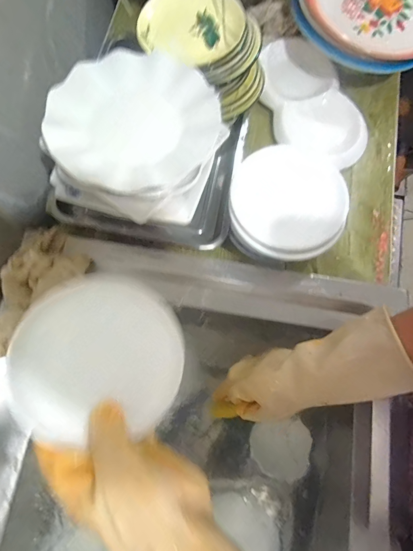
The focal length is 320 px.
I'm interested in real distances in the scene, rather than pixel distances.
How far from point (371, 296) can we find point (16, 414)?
1.435 feet

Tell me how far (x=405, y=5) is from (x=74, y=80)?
2.040 feet

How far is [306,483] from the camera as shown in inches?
19.46

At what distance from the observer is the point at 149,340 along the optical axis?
12.19 inches

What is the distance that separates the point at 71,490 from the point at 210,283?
28.7cm

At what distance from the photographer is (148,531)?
0.206 metres

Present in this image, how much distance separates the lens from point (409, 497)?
387 millimetres

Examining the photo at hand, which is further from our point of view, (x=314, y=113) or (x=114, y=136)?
(x=314, y=113)

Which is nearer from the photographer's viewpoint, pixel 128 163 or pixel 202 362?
pixel 128 163

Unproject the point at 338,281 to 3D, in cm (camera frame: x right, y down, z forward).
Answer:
(19.0, 0.8, 45.5)

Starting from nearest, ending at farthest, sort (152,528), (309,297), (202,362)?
(152,528), (309,297), (202,362)

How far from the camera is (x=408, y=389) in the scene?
1.082 feet

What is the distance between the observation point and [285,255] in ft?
1.377

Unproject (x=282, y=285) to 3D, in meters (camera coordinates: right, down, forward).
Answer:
(0.109, 0.014, 0.457)

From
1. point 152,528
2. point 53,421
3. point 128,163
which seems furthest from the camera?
point 128,163

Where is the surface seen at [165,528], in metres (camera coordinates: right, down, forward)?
(-0.027, 0.165, 0.207)

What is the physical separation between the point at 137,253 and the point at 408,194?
145.2 cm

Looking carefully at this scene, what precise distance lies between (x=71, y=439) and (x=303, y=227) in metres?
0.356

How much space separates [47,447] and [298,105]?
2.108 ft

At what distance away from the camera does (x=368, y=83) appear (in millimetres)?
631

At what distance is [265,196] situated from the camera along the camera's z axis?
450 millimetres

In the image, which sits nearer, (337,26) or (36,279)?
(36,279)

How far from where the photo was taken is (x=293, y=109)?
1.937ft
